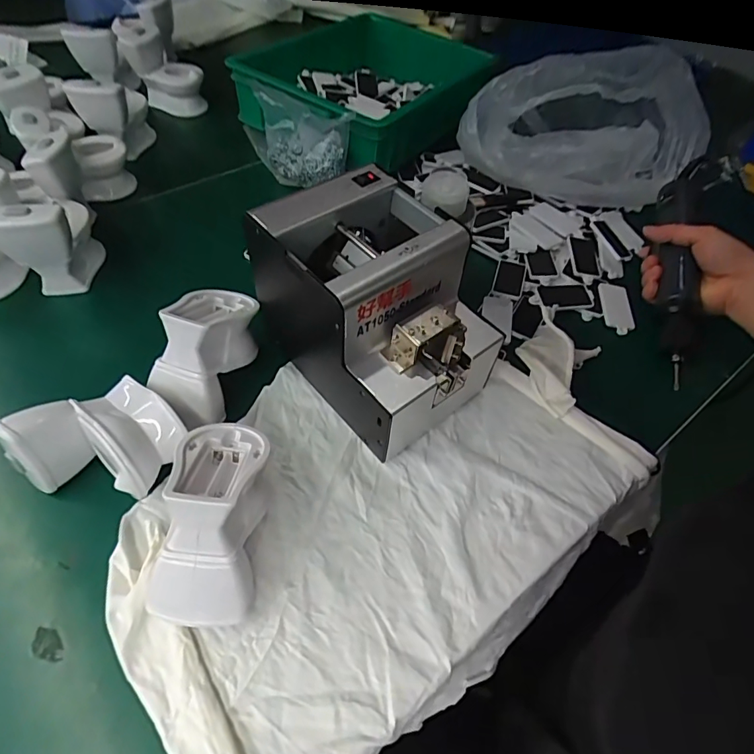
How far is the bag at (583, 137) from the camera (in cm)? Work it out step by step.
Edge pixels: (458, 145), (708, 120)
Actual size: about 31.6 cm
Apparent size = sqrt((708 - 458)^2 + (145 - 120)^2) = 251 px
Focal length: about 470 px
Depth = focal length * actual size / apparent size = 470 * 31.6 / 251 = 59.2 cm
